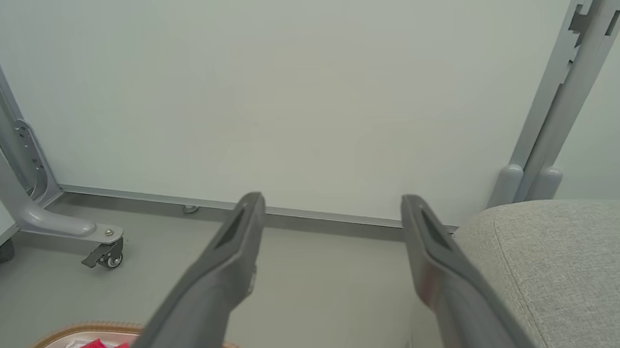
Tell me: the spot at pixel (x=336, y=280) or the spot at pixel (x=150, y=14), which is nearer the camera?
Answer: spot at pixel (x=150, y=14)
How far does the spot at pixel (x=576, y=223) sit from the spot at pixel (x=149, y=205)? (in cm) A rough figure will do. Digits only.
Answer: 84
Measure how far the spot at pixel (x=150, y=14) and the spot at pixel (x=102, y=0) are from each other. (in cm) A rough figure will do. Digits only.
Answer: 8
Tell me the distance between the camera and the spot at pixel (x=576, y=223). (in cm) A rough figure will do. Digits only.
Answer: 30
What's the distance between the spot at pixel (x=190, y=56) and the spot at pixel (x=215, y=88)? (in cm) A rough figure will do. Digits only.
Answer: 6
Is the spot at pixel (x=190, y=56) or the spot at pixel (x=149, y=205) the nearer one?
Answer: spot at pixel (x=190, y=56)
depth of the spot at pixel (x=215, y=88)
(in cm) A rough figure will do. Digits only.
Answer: 59
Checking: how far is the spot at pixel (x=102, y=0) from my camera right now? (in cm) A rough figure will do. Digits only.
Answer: 53
